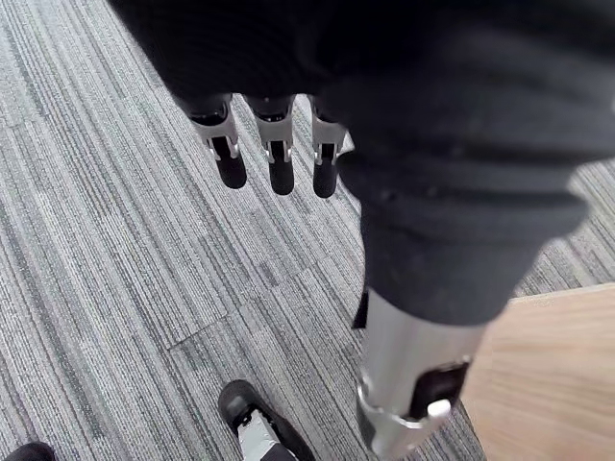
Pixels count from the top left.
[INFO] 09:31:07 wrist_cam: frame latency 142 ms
Which is nearer to us in this shot, the spot at 241,81 or the spot at 158,303? Answer in a sentence.
Between the spot at 241,81 and the spot at 158,303, the one that comes first in depth is the spot at 241,81.
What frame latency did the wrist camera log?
142 ms
Which has more distance from the camera: the spot at 528,321 or the carpet near 144,241? Answer in a sentence.
Of the carpet near 144,241 and the spot at 528,321, the camera is farther from the carpet near 144,241.
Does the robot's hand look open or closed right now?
Open
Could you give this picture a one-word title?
Fingers
Distance of the spot at 154,88 from the lens? Answer in a sentence.
The depth of the spot at 154,88 is 0.574 m.
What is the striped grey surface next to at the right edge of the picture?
It is next to a flat surface that looks like light wood.
